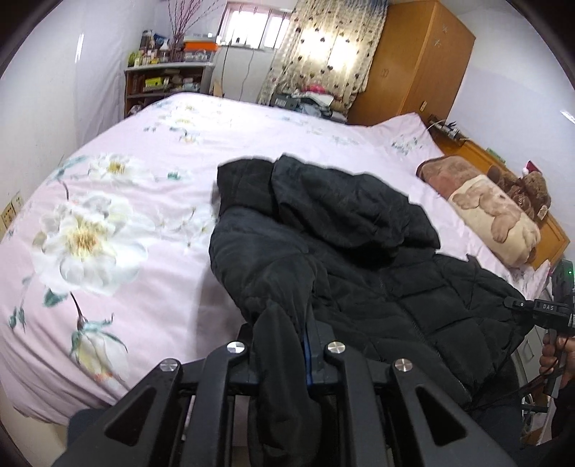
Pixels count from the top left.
- pixel of the black quilted hooded jacket: <359, 258>
- sensor-to-cluttered shelf distance: 48 inches.
- pink flowered bedspread pixel: <143, 201>
